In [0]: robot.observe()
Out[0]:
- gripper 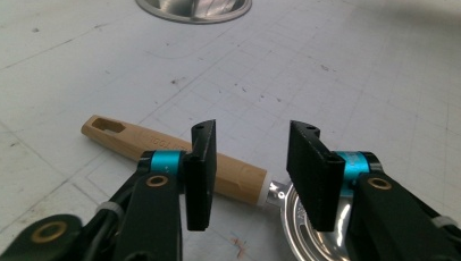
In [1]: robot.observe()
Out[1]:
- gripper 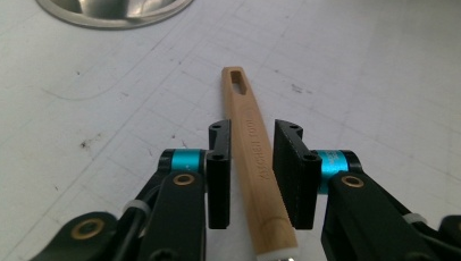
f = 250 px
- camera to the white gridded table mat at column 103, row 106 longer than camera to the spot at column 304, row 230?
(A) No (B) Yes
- B
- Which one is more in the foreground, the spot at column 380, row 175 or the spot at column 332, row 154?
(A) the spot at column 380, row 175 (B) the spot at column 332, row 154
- B
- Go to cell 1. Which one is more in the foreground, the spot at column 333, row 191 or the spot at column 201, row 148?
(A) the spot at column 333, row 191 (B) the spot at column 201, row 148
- A
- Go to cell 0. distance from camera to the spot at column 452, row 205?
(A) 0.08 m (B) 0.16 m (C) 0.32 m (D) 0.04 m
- B
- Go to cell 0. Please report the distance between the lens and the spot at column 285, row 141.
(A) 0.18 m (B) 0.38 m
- A
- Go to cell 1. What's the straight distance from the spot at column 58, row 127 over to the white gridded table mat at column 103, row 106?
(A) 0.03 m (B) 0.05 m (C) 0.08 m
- A
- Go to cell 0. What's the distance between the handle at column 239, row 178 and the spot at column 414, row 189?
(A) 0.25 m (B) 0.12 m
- B
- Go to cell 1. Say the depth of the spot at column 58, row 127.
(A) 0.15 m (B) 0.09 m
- A
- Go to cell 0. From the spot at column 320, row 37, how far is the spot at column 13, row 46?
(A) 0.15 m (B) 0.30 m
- B
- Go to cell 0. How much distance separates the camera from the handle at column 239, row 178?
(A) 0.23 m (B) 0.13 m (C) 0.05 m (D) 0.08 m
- B
